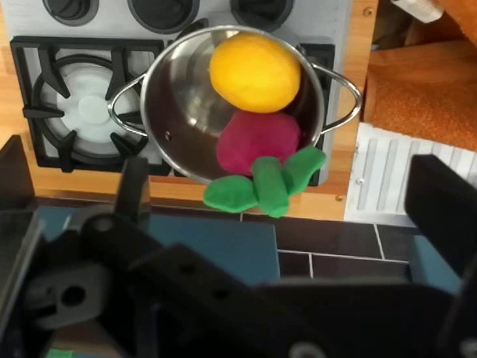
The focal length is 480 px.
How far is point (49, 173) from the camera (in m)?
0.503
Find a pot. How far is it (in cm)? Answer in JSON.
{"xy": [187, 114], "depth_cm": 38.7}
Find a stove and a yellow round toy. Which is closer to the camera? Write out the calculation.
Stove: pixel (100, 1), depth ≈ 38.2 cm
Yellow round toy: pixel (253, 68), depth ≈ 31.0 cm
Compare the depths: 31.0 < 38.2
Closer to the camera: yellow round toy
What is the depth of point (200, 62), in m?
0.360
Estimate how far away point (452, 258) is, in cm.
14.1
